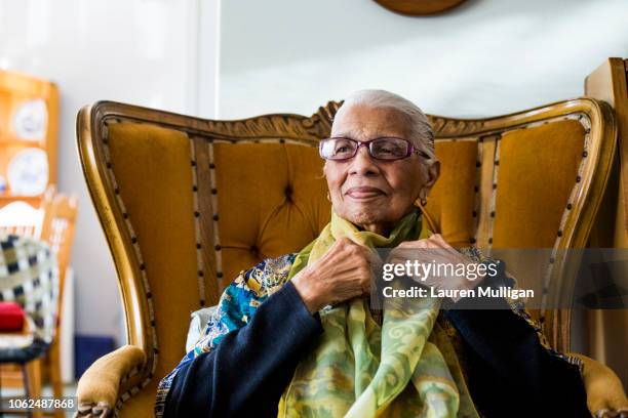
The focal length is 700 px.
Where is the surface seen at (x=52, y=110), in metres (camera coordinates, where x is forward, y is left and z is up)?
(4.09, 1.53, 0.58)

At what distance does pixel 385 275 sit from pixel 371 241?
0.24 feet

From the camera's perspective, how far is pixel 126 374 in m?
1.22

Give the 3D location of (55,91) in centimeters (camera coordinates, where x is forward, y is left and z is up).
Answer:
(412, 153, 70)

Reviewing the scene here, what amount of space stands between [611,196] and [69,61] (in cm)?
341

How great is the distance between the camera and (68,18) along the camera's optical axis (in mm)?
4230

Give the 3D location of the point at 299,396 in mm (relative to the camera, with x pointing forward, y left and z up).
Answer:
(1090, 23, -295)

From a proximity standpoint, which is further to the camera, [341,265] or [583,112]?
[583,112]

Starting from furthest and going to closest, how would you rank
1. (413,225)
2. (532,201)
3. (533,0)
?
1. (533,0)
2. (532,201)
3. (413,225)

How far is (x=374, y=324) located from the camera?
1.18 meters

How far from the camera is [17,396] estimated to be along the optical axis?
3.24 metres

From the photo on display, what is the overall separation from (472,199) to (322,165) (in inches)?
14.2

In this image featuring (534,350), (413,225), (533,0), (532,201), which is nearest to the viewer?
(534,350)

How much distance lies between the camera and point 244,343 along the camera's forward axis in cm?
110

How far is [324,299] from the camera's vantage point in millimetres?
1128

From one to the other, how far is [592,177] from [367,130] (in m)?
0.58

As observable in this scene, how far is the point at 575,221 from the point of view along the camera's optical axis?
1.56m

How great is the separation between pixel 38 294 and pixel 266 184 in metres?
1.57

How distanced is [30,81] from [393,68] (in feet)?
9.36

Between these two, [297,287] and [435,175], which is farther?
[435,175]

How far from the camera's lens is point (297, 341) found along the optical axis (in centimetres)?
109

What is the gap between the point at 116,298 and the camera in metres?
4.11

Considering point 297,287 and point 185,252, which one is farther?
point 185,252
